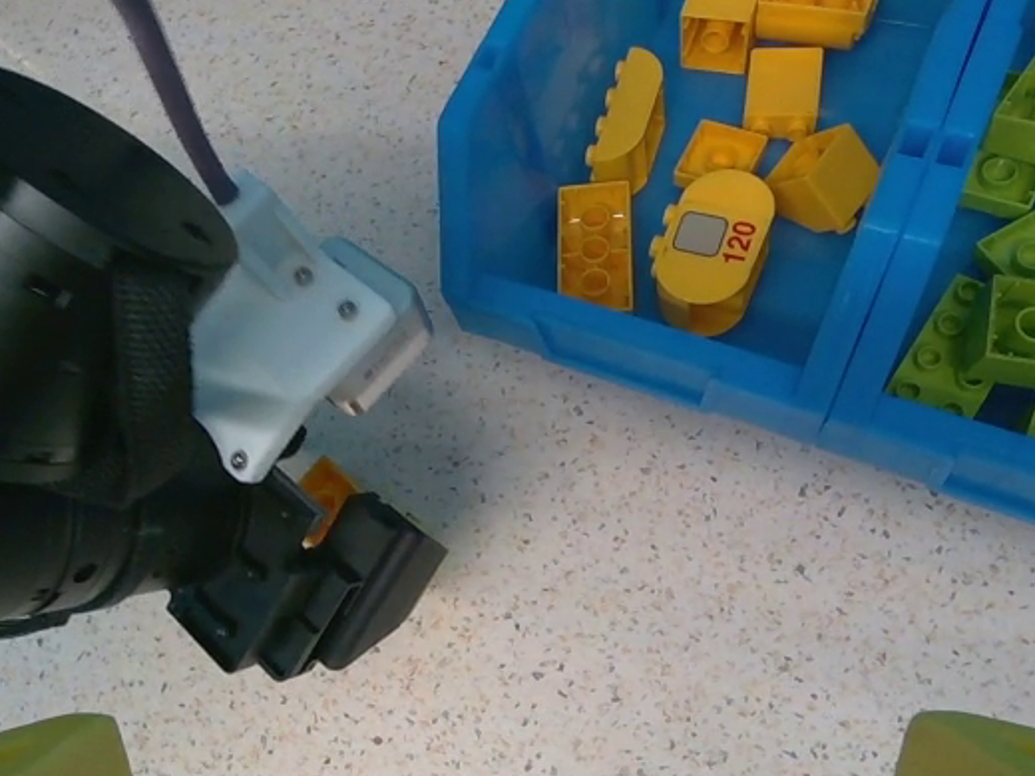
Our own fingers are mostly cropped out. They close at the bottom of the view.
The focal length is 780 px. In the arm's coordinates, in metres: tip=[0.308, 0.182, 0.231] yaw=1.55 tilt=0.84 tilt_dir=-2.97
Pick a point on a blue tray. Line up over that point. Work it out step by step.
Blue tray: at (655, 347)
Spot straight below the gripper: (632, 757)
Offset right in the image ≈ 0.021 m
Offset up in the image ≈ 0.140 m
Image right, in the arm's axes = (cos(yaw), sin(yaw)) = (cos(1.55), sin(1.55)) = (0.021, 1.000)
Image up, in the arm's axes = (-sin(yaw), cos(yaw)) = (-1.000, 0.021)
Move = offset right × image right + offset up × image up = 0.021 × (0.021, 1.000) + 0.140 × (-1.000, 0.021) = (-0.140, 0.024) m
New position = tip + move = (0.308, 0.182) + (-0.140, 0.024) = (0.168, 0.206) m
Length of the move = √((-0.140)² + 0.024²) = 0.142 m
Lined up already (within 0.02 m)? 0.142 ≥ 0.02, so no
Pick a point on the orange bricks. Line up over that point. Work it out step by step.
Orange bricks: at (715, 237)
Spot straight below the gripper: (632, 757)
Offset right in the image ≈ 0.049 m
Offset up in the image ≈ 0.196 m
Image right, in the arm's axes = (cos(yaw), sin(yaw)) = (cos(1.55), sin(1.55)) = (0.021, 1.000)
Image up, in the arm's axes = (-sin(yaw), cos(yaw)) = (-1.000, 0.021)
Move = offset right × image right + offset up × image up = 0.049 × (0.021, 1.000) + 0.196 × (-1.000, 0.021) = (-0.195, 0.053) m
New position = tip + move = (0.308, 0.182) + (-0.195, 0.053) = (0.113, 0.235) m
Length of the move = √((-0.195)² + 0.053²) = 0.202 m
Lined up already (within 0.02 m)? 0.202 ≥ 0.02, so no
